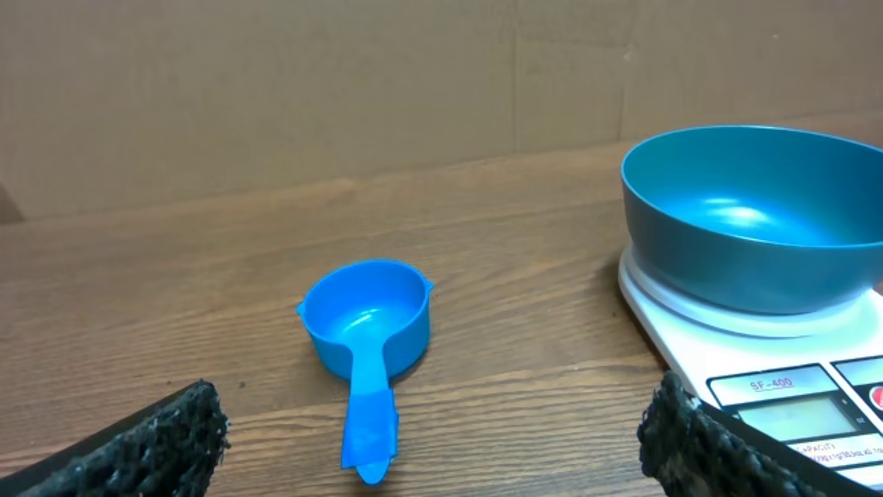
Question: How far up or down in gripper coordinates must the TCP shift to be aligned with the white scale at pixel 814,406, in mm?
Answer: Down 107 millimetres

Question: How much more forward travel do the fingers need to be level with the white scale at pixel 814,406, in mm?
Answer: Roughly 106 millimetres

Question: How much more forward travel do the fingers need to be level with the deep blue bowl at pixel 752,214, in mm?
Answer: Roughly 252 millimetres

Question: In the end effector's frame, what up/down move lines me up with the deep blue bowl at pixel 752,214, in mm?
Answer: Down 55 millimetres

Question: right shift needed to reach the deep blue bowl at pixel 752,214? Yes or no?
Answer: Yes

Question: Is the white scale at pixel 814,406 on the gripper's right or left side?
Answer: Right

